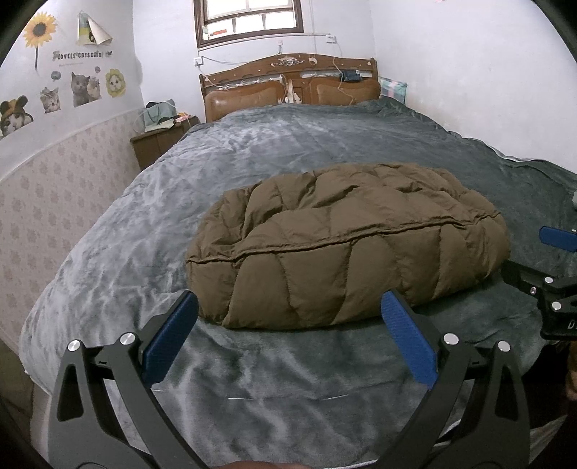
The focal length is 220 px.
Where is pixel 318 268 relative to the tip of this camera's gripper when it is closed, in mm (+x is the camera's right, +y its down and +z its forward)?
(27, 3, 92)

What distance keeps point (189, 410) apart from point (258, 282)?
0.163 meters

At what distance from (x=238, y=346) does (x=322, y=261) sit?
0.135 m

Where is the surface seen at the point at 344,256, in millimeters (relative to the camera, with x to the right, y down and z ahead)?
(55, 26, 226)

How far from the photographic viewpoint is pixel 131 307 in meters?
0.261

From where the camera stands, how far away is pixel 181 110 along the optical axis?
6.087ft

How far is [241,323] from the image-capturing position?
0.223m

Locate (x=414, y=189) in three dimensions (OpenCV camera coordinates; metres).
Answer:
(0.199, -0.067, 0.321)

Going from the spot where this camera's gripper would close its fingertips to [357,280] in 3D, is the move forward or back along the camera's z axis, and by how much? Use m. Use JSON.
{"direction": "forward", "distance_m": 0.088}

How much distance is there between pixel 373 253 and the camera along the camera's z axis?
224 millimetres

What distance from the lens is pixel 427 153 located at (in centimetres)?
76.9

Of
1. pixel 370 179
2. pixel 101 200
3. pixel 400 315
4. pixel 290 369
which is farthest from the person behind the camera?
pixel 101 200

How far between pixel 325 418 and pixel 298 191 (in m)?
0.297

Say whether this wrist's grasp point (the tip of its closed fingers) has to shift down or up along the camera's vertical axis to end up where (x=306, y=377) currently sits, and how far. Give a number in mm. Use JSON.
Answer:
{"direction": "down", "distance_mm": 112}

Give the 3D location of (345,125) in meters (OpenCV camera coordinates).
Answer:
(0.319, -0.619, 1.188)

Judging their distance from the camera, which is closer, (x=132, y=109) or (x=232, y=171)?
(x=232, y=171)

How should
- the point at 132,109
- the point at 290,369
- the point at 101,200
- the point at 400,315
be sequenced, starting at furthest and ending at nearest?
the point at 132,109 → the point at 101,200 → the point at 290,369 → the point at 400,315

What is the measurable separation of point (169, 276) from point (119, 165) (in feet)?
6.179

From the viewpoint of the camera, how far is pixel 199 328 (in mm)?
242

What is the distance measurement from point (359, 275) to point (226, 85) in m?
2.245

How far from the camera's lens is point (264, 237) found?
26.1 cm

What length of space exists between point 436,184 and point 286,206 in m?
0.275

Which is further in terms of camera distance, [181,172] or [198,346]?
[181,172]

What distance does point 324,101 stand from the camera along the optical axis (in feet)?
5.957

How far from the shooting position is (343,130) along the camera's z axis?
42.98 inches

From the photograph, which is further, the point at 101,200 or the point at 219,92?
the point at 219,92

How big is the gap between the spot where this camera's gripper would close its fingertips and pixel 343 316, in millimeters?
118
